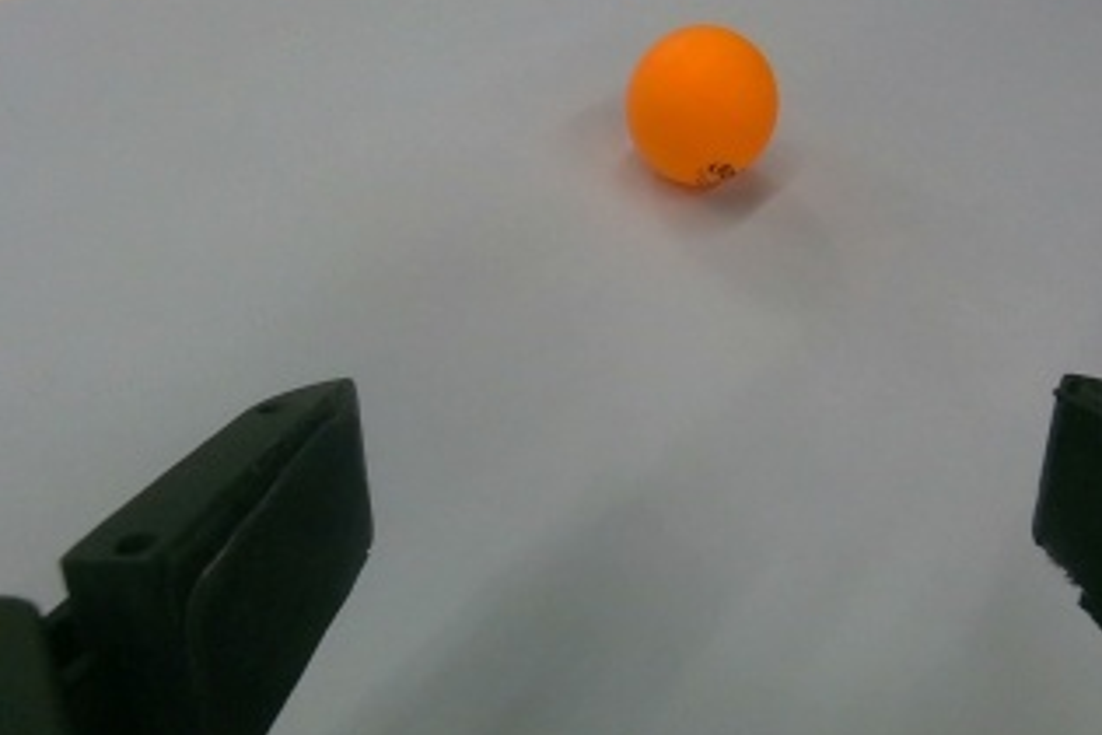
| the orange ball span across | 38 mm |
